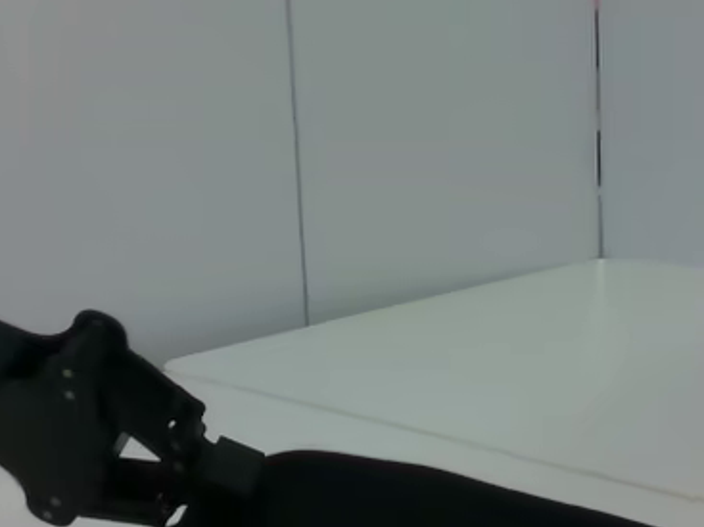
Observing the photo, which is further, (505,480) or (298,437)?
(298,437)

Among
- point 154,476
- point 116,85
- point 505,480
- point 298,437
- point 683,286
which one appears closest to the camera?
point 154,476

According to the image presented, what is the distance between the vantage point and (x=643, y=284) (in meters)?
1.11

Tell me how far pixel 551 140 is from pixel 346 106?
266mm

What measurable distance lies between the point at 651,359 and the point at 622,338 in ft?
0.25

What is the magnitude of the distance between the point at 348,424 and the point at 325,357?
18.8 cm

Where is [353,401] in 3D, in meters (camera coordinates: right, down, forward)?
(0.001, 0.089, 0.751)

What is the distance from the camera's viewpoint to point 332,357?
0.88m

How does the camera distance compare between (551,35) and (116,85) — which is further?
(551,35)

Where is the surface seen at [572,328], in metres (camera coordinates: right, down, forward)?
(0.177, 0.052, 0.935)

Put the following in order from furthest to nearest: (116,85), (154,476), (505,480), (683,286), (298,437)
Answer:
(683,286) → (116,85) → (298,437) → (505,480) → (154,476)

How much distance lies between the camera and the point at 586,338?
89.9cm

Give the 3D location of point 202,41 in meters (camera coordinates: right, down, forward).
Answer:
(-0.123, -0.183, 0.947)

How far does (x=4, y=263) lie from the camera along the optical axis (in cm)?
86.3

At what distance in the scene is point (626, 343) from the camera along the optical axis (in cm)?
86.9

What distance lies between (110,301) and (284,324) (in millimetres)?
173

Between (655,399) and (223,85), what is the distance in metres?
0.45

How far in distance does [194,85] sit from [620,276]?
0.48 metres

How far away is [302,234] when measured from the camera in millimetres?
1029

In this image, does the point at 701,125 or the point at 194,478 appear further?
the point at 701,125

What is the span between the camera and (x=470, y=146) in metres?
1.14

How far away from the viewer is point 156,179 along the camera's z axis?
0.94 meters

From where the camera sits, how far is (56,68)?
87.3cm
